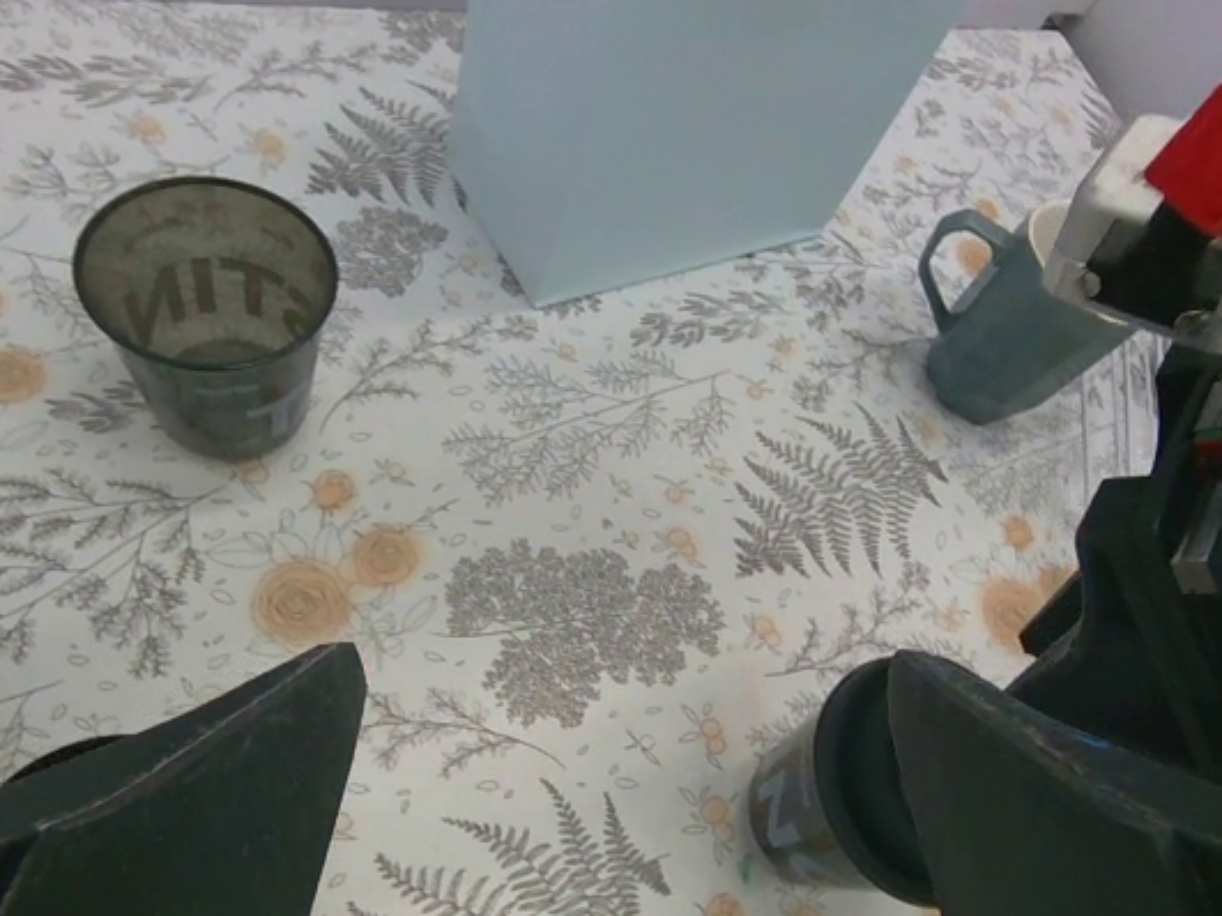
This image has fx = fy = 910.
Q1. Please give distance of the grey handled mug at [1013, 344] from the plain grey cup at [205, 275].
A) 4.9 inches
B) 27.8 inches
C) 8.7 inches
D) 15.6 inches
A1. D

Q2. Teleop here, how wide is the plain grey cup at [205, 275] so I can set the jaws?
A) 5.7 inches
B) 9.4 inches
C) 3.4 inches
A2. C

Q3. Could you check which is nearer to the camera, the plain grey cup at [205, 275] or the grey handled mug at [1013, 344]?
A) the grey handled mug
B) the plain grey cup
A3. B

